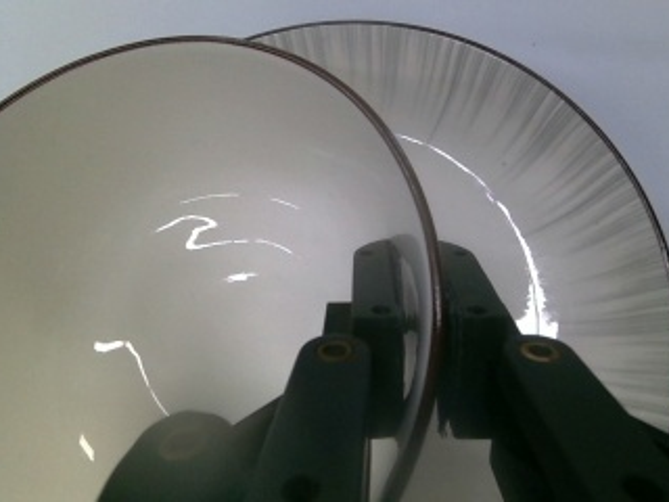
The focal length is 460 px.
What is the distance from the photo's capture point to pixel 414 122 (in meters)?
0.15

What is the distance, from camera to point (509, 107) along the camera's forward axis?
0.437 ft

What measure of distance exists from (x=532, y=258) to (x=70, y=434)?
13.2 centimetres

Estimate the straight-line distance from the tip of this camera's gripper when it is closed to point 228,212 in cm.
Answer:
5.2

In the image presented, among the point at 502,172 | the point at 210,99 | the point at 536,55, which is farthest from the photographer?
the point at 536,55

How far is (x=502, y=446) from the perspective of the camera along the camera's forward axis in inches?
2.70

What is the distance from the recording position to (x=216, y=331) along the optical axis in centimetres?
12.9

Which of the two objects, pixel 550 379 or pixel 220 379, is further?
pixel 220 379

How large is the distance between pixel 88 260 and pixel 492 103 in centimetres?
12.6

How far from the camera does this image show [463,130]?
5.62 inches

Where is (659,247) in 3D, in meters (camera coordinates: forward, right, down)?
(0.103, 0.079, -0.001)

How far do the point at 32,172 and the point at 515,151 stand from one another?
4.93 inches

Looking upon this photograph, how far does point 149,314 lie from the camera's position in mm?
137

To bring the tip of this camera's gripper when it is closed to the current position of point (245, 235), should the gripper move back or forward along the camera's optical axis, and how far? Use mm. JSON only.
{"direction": "forward", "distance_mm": 19}

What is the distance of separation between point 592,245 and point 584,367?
0.07 metres

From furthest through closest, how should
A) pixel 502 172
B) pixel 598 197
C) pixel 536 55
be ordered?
pixel 536 55, pixel 502 172, pixel 598 197

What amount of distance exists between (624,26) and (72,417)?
0.716 ft

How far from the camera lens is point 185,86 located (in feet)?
0.31

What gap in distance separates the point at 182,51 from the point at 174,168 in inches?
1.29

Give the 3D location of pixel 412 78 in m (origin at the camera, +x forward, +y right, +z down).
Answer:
(0.145, 0.026, -0.056)

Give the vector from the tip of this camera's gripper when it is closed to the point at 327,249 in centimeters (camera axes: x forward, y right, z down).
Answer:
(1.4, -1.9, -0.7)

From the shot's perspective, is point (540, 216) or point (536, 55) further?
point (536, 55)

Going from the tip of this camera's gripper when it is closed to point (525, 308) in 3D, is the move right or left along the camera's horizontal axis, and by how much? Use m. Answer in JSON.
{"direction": "right", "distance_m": 0.038}

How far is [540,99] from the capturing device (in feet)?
0.42

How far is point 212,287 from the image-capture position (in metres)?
0.13

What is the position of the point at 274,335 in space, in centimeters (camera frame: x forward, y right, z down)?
(12.5, -1.6, 2.3)
